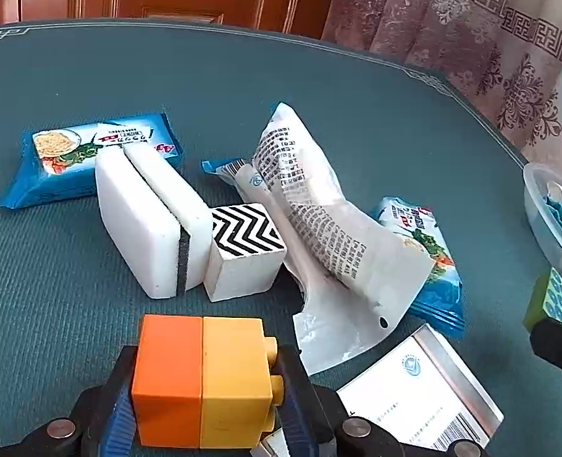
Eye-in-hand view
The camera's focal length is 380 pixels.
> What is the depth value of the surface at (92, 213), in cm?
18.1 cm
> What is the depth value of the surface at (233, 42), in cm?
42.7 cm
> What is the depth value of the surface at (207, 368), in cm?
9.8 cm
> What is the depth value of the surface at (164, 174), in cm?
14.9 cm
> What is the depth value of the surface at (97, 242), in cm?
17.0 cm
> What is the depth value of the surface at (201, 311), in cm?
16.0 cm
